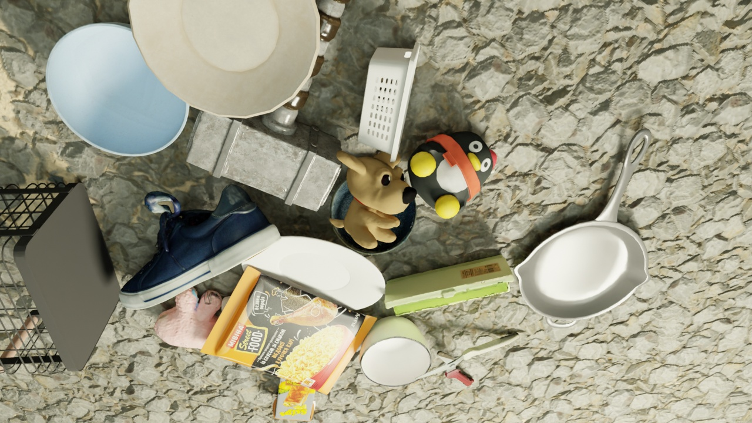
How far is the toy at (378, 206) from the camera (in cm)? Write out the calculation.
Opposite edges: (376, 152), (376, 247)
True size across the view ≈ 11.6 cm
Size in the image = 247 - 152 = 95 px
Focal length ≈ 540 px
Depth = focal length · true size / size in the image = 540 · 11.6 / 95 = 65.9 cm
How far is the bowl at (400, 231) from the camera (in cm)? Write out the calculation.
Opposite edges: (330, 206), (412, 230)
True size across the view ≈ 11.5 cm
Size in the image = √((412 - 330)² + (230 - 206)²) = 85 px
Depth = focal length · true size / size in the image = 540 · 11.5 / 85 = 73.1 cm
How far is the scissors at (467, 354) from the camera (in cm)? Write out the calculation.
Opposite edges: (416, 379), (518, 334)
True size across the view ≈ 18.4 cm
Size in the image = √((518 - 416)² + (379 - 334)²) = 111 px
Depth = focal length · true size / size in the image = 540 · 18.4 / 111 = 89.5 cm
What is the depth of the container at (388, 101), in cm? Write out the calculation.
Opposite edges: (416, 42), (391, 161)
True size across the view ≈ 14.4 cm
Size in the image = √((416 - 391)² + (161 - 42)²) = 122 px
Depth = focal length · true size / size in the image = 540 · 14.4 / 122 = 63.7 cm
